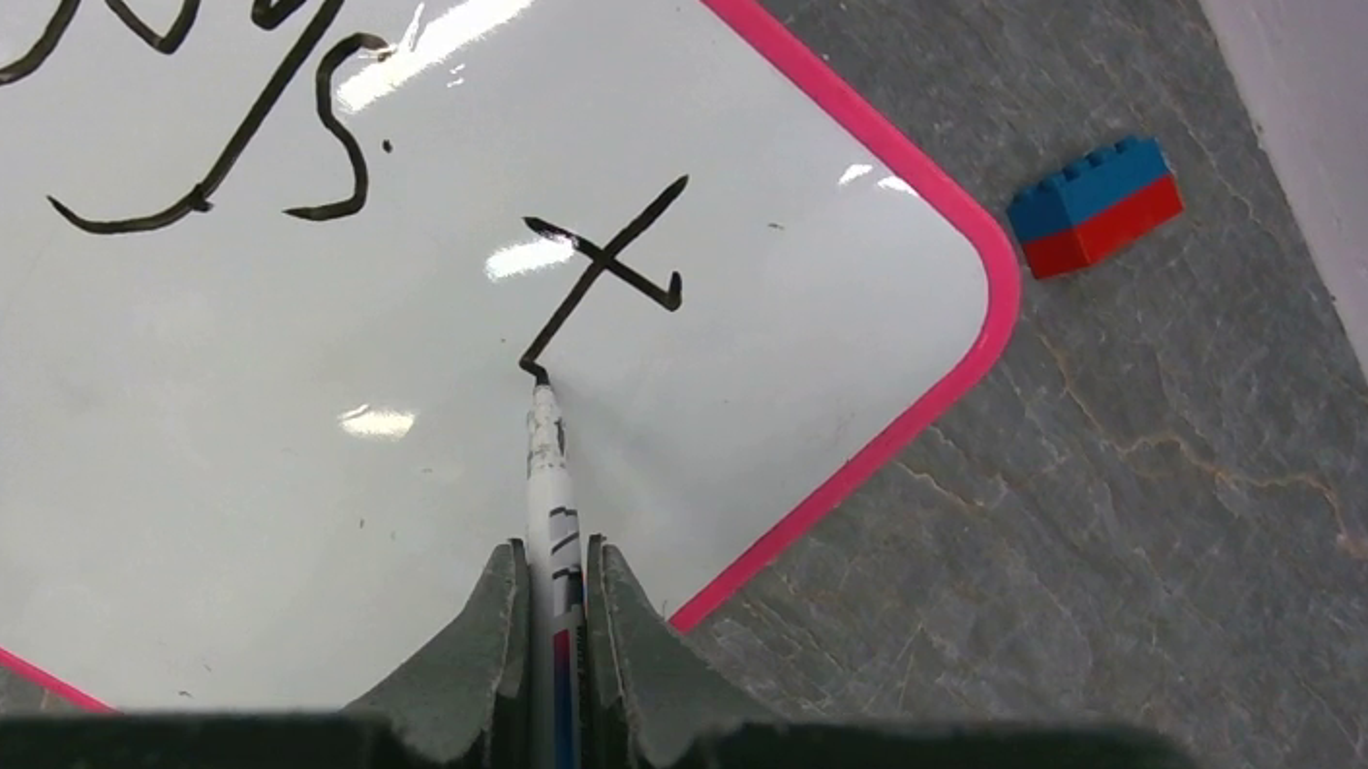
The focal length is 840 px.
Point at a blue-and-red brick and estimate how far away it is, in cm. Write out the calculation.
Pixel: (1093, 208)
Edge pixels: (1071, 165), (1117, 251)
Size in pixels = √((1117 − 1071)² + (251 − 165)²) = 98 px
True size ≈ 4.5 cm
Depth = focal length × true size / size in pixels = 840 × 4.5 / 98 = 38.6 cm
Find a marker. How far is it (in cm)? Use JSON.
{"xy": [551, 504], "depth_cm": 14.8}
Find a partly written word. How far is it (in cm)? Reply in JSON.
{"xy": [266, 101], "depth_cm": 16.7}
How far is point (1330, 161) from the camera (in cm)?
45.1
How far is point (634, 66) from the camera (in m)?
0.153
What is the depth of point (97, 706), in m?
0.272
